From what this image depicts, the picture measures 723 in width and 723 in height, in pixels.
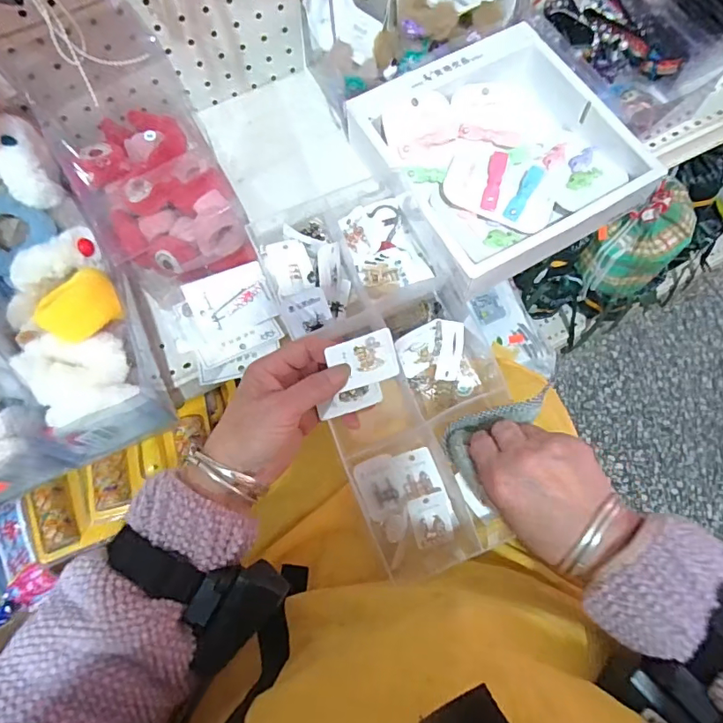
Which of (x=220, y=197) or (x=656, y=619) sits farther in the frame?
(x=220, y=197)

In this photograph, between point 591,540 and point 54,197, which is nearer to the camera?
point 591,540

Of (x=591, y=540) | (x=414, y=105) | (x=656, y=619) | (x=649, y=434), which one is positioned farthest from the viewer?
(x=649, y=434)

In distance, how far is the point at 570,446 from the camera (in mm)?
331

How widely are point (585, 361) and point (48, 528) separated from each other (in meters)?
1.05

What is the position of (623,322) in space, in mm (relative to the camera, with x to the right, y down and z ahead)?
(601, -90, 1124)

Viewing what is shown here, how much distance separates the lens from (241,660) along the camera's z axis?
0.34 m

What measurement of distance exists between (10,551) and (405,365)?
2.342 ft

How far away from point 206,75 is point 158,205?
17.5 centimetres

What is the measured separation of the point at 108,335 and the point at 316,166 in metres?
0.28

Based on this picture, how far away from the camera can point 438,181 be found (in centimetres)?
49.2

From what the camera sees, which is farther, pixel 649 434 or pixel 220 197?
pixel 649 434

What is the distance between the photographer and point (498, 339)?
2.553ft

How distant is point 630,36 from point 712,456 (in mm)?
855

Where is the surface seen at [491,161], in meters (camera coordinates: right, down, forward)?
(0.131, -0.200, 0.492)

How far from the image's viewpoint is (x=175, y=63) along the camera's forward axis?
0.50 meters

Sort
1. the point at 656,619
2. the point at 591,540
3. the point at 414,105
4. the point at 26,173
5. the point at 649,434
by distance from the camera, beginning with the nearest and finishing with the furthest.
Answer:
the point at 656,619 → the point at 591,540 → the point at 26,173 → the point at 414,105 → the point at 649,434

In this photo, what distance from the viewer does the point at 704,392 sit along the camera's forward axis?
1.06 m

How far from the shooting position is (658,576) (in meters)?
0.28

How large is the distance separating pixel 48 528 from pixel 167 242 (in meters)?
0.48

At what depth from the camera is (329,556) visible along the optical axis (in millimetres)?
422

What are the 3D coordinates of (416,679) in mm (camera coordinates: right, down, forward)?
(28, 159, 245)

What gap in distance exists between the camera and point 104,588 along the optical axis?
287 mm
